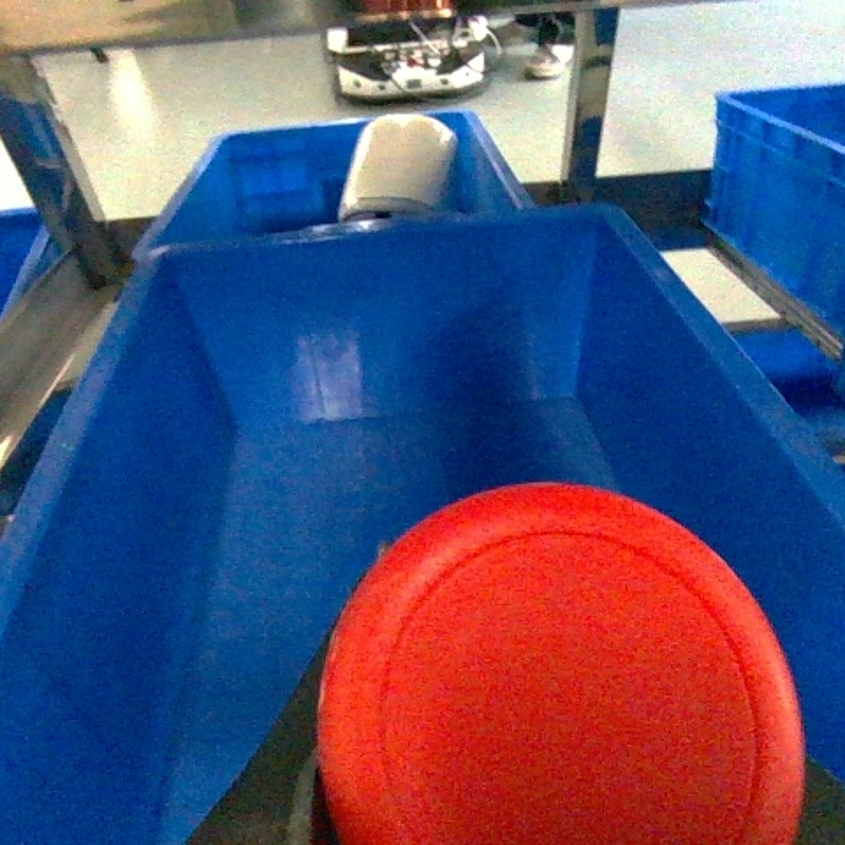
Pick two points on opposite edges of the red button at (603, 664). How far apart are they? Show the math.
Physical size ≈ 4.2 cm
Opposite edges: (324, 664), (787, 664)
Apparent size = 787 - 324 = 463 px
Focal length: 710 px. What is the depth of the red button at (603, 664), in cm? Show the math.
Distance = focal length × physical size / apparent size = 710 × 4.2 / 463 = 6.4 cm
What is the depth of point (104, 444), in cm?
37.7
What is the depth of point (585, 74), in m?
0.864
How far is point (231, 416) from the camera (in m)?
0.615
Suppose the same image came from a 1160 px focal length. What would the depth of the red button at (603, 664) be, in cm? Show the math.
Distance = focal length × physical size / apparent size = 1160 × 4.2 / 463 = 10.5 cm
